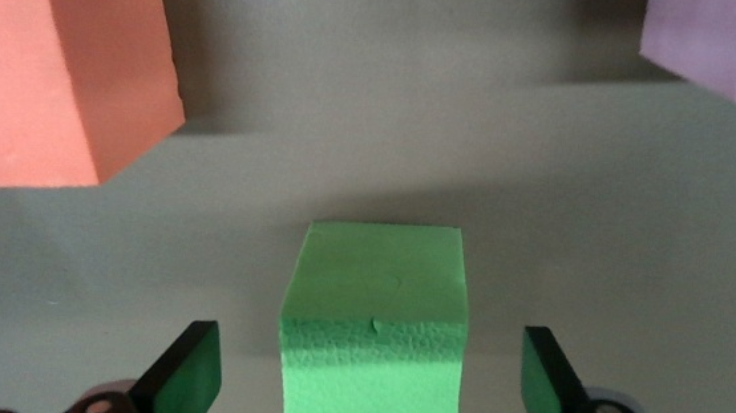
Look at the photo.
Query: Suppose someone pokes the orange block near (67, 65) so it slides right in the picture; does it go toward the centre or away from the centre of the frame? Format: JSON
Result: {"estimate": "toward the centre"}
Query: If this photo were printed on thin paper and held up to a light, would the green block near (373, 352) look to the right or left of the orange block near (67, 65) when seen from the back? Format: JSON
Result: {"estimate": "left"}
